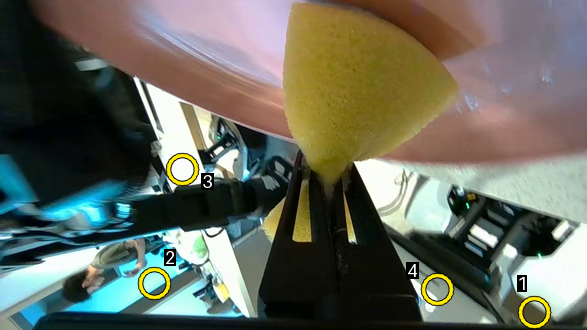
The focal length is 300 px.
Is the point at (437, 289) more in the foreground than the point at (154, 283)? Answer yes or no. yes
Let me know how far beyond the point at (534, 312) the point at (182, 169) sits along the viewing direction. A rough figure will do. I'd say 393 mm.
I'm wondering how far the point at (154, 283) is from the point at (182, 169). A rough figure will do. Roughly 2739 mm.
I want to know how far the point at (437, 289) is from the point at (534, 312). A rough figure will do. It comes to 883 mm.
